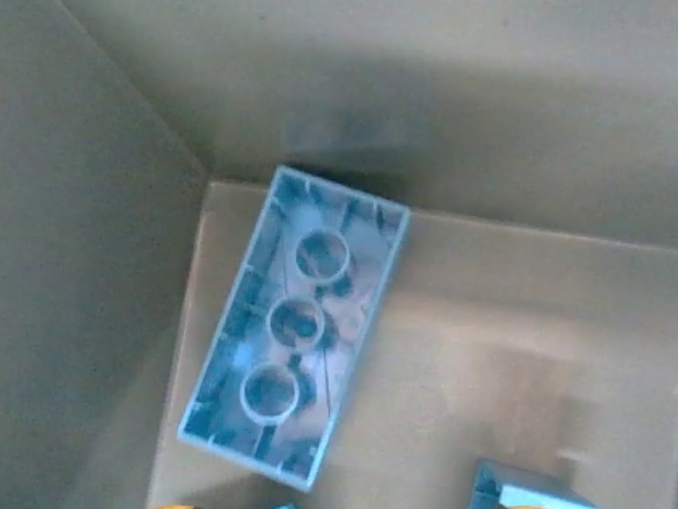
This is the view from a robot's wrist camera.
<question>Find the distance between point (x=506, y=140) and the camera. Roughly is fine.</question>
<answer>~11 cm</answer>
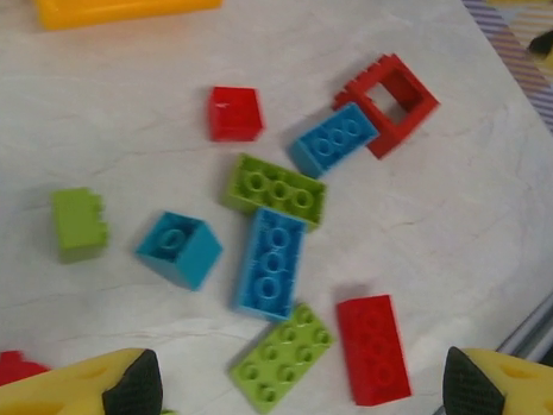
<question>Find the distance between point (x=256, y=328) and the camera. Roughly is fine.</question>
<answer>~29 cm</answer>
